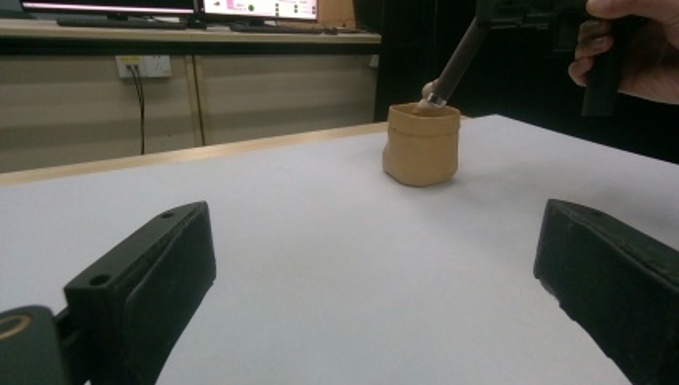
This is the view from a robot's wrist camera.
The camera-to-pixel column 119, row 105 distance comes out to 49.0 inches.
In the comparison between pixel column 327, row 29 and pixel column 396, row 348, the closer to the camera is pixel column 396, row 348.
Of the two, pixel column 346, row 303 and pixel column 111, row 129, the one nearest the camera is pixel column 346, row 303.
